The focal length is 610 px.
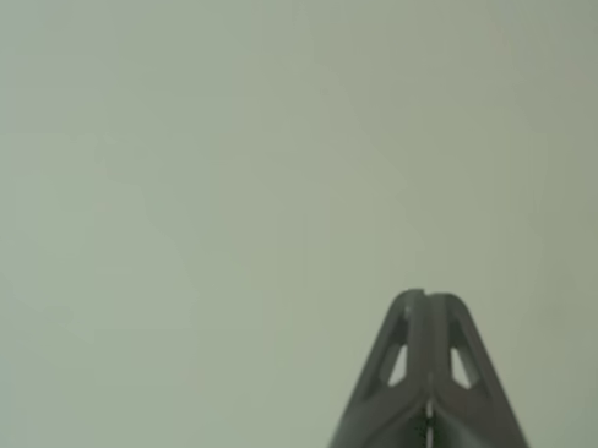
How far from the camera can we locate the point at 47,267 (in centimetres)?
87.6

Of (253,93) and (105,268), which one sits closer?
(253,93)

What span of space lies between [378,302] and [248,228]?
20.6 cm

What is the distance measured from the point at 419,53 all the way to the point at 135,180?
38.9 centimetres

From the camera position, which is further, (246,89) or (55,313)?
(55,313)

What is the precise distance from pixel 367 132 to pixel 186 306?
360mm

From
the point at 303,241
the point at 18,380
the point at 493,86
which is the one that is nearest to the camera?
the point at 493,86

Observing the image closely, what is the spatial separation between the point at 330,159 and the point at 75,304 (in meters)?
0.420

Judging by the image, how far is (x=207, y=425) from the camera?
98.0 cm

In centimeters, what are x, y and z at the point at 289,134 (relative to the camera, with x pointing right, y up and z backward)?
(-0.9, 11.0, -76.0)

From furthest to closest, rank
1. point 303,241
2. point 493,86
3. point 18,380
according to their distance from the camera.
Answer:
point 18,380, point 303,241, point 493,86

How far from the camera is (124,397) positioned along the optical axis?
3.177 feet

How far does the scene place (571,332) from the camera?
2.727 ft

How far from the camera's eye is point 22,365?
0.957 meters

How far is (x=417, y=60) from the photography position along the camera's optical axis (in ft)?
2.298

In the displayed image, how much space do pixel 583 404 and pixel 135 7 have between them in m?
0.843

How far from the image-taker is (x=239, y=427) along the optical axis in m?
0.977

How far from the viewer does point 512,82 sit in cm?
69.4

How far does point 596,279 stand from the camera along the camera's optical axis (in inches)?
31.04

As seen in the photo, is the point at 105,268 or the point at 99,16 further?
the point at 105,268

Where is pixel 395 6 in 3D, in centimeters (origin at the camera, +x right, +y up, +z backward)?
(10.9, 24.5, -68.0)

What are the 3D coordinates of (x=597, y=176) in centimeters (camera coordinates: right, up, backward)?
(38.3, 6.2, -72.6)

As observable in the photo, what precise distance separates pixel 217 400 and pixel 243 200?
34.6 centimetres
